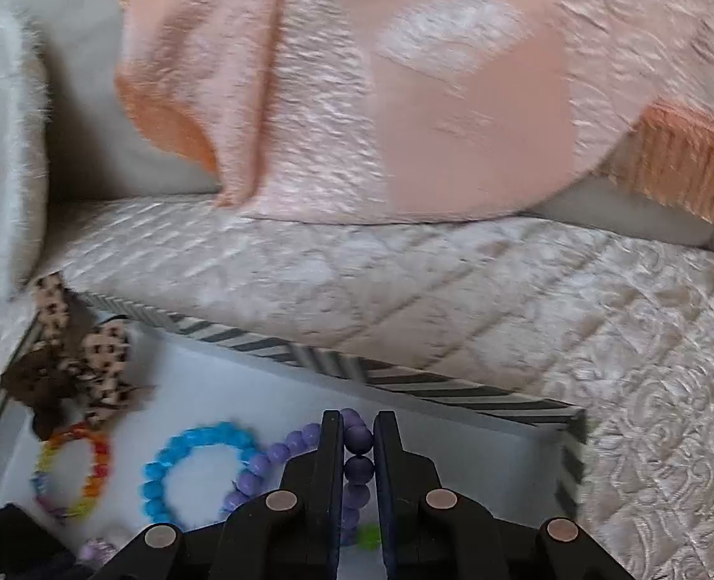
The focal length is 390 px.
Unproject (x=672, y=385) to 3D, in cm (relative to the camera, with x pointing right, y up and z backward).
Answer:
(14.5, -3.9, -13.3)

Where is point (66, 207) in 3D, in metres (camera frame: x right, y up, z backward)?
(-0.398, 0.124, -0.424)

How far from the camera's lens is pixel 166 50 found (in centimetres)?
18.8

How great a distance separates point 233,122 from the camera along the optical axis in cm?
22.6

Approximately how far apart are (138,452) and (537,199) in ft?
0.81

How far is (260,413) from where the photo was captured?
167mm

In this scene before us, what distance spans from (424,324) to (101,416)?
0.18 metres

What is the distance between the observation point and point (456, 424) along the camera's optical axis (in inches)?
5.72

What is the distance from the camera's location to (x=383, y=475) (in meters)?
0.09

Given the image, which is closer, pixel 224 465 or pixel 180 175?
pixel 224 465

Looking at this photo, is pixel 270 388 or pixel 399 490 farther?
pixel 270 388

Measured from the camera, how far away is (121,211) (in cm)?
37.8

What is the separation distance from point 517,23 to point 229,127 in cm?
18.3

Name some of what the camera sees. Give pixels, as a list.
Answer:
- purple bead bracelet [277, 455]

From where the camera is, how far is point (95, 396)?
6.84 inches

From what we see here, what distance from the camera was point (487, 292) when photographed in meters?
0.19

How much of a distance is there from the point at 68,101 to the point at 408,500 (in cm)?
46.2
